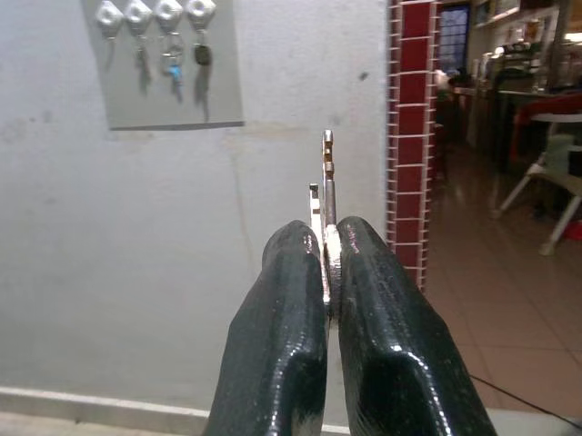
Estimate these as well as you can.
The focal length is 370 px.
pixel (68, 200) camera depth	831 mm
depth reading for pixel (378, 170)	677 mm
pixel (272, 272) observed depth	72 mm
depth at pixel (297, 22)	616 mm
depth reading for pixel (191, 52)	654 mm
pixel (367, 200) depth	700 mm
